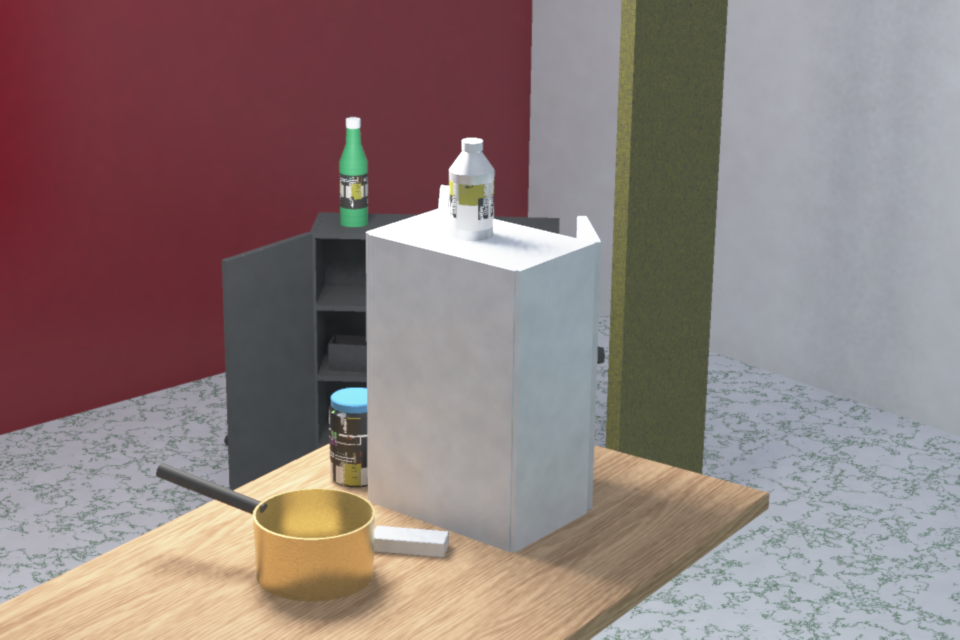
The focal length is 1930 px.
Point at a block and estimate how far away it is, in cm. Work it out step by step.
Position in the image: (411, 541)
Edge pixels: (374, 538), (448, 544)
Size in pixels = √((448 - 374)² + (544 - 538)²) = 74 px
True size ≈ 10.8 cm
Distance from the camera = focal length · true size / size in pixels = 1930 · 10.8 / 74 = 281.7 cm
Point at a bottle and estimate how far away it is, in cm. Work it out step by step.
Position in the image: (471, 194)
Edge pixels: (471, 138), (471, 240)
Size in pixels = 240 - 138 = 102 px
True size ≈ 14.7 cm
Distance from the camera = focal length · true size / size in pixels = 1930 · 14.7 / 102 = 278.1 cm
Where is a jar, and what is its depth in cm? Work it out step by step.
Position in the image: (349, 437)
Edge pixels: (329, 438), (366, 437)
Size in pixels = √((366 - 329)² + (438 - 437)²) = 37 px
True size ≈ 6.0 cm
Distance from the camera = focal length · true size / size in pixels = 1930 · 6.0 / 37 = 313.0 cm
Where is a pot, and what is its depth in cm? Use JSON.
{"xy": [301, 518], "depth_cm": 277.9}
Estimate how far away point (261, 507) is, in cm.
271.7
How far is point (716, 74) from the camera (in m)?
4.364
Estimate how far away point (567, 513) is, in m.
2.887
